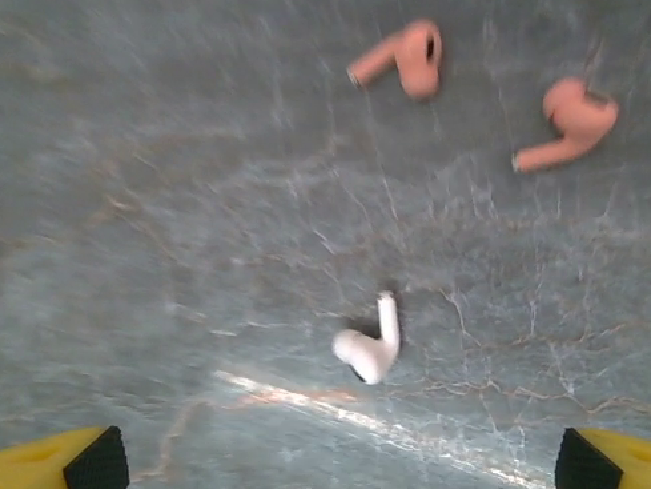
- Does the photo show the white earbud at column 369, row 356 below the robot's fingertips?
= no
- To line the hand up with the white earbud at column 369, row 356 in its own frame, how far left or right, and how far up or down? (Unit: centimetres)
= 1.1 right / 4.0 down
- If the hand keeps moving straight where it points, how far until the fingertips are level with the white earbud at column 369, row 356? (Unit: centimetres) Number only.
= 8.1
